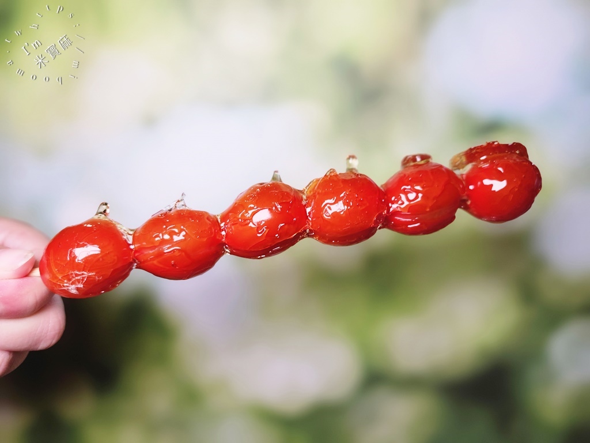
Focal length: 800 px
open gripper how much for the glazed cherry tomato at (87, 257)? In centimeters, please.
2.6
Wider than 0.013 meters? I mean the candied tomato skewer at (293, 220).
yes
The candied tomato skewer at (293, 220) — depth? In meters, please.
0.289
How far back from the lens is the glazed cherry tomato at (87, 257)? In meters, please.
0.273
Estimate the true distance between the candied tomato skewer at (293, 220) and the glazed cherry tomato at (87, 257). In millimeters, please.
73
